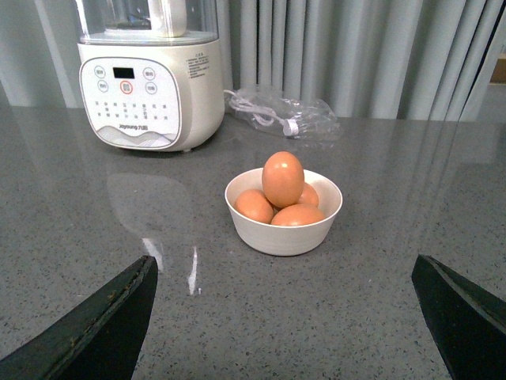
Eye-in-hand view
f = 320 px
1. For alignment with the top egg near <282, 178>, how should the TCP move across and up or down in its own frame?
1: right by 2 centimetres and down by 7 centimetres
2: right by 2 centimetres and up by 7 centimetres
1
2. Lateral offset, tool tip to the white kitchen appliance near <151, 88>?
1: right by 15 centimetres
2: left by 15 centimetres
2
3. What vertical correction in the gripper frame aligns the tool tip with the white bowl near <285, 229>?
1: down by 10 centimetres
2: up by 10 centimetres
1
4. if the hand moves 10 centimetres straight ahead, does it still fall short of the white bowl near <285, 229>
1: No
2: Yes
2
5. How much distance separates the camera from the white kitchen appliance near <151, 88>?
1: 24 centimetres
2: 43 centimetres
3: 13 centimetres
2
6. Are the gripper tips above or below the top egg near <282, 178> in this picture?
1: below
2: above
1
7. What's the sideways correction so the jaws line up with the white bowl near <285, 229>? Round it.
right by 2 centimetres
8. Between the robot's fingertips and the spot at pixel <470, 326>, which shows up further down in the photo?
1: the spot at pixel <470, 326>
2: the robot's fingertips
1
